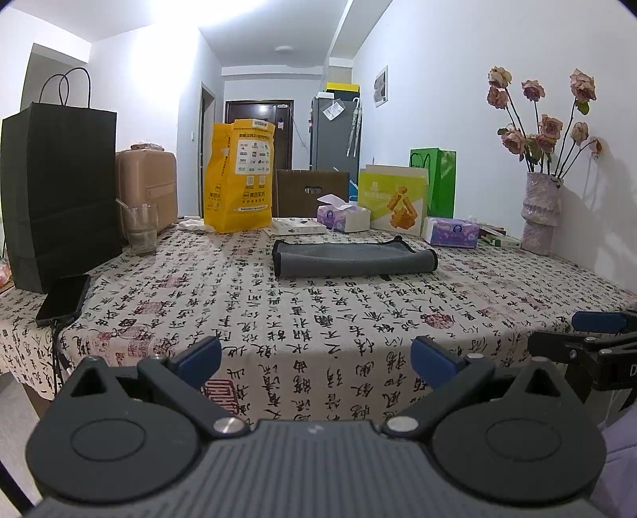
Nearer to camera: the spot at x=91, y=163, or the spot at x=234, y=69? the spot at x=91, y=163
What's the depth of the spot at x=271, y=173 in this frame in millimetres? ~832 mm
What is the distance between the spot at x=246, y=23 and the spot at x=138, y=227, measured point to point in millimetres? ~3443 mm
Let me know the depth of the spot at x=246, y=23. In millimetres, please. ~2563 mm
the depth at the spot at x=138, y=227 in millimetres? ~559 mm
